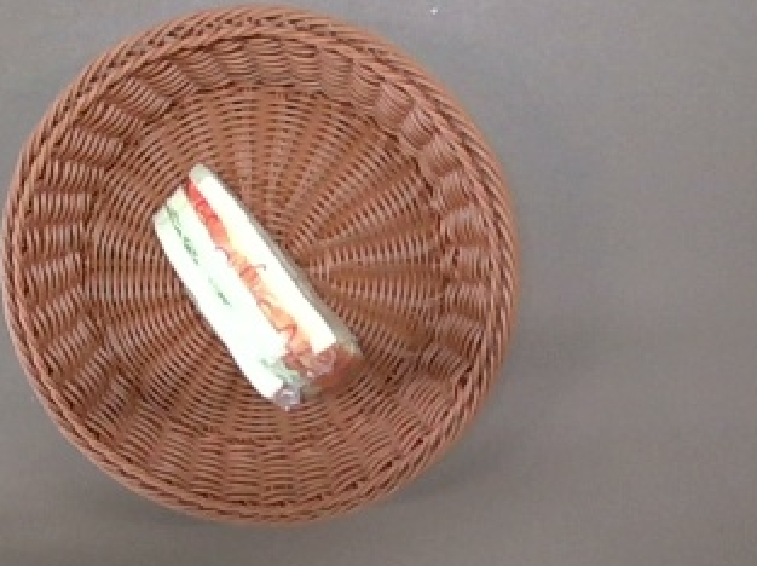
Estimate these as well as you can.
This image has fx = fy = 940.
Question: What depth would a depth sensor at the camera report for the sandwich in mm?
Answer: 489 millimeters or so.

Question: need distance the sandwich at (252, 289) to the round reddish-brown wicker basket at (76, 361)
(in mm)
Answer: roughly 140 millimeters

Question: What's the round reddish-brown wicker basket's width in mm?
Answer: Approximately 290 millimeters.

Question: Give me the depth of the round reddish-brown wicker basket. (in mm)
Answer: Roughly 564 millimeters.

